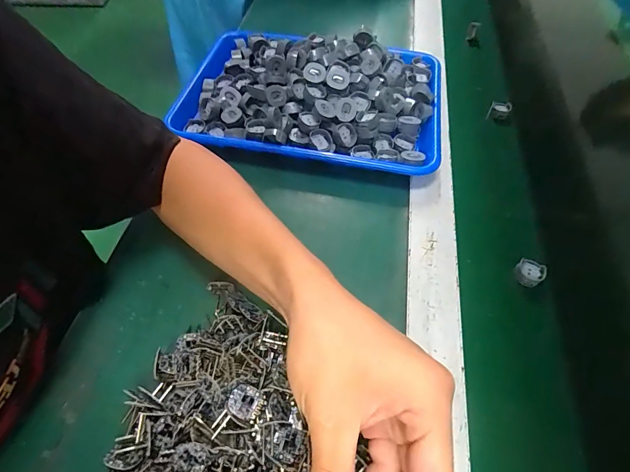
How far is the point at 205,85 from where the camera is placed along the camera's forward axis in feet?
1.638

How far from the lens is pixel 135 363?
1.013ft

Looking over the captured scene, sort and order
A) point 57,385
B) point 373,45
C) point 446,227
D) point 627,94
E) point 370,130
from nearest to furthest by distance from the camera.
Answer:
point 57,385 < point 446,227 < point 370,130 < point 373,45 < point 627,94

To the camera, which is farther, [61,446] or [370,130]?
[370,130]

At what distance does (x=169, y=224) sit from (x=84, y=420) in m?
0.169

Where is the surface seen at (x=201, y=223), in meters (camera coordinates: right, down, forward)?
(-0.090, -0.010, 0.291)

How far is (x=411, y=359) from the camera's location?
6.84 inches

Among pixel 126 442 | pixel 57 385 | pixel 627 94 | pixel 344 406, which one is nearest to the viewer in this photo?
pixel 344 406

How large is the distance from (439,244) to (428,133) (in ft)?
0.510

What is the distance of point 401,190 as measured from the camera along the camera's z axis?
0.428 metres

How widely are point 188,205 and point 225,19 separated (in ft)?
2.172

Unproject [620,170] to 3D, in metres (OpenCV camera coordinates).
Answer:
(1.025, -0.221, 1.235)

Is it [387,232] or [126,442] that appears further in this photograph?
[387,232]

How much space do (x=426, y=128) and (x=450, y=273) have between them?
197 mm

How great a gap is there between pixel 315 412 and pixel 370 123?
351 mm

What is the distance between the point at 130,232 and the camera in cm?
39.0

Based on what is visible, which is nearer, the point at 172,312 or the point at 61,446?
the point at 61,446

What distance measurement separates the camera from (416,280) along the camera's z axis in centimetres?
36.1

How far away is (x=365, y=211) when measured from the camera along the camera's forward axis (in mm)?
417

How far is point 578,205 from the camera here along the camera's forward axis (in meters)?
0.764

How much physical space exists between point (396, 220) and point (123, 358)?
0.296 meters

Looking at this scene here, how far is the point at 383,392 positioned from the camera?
165mm

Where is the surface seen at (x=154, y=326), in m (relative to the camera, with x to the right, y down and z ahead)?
(-0.144, 0.081, 0.329)
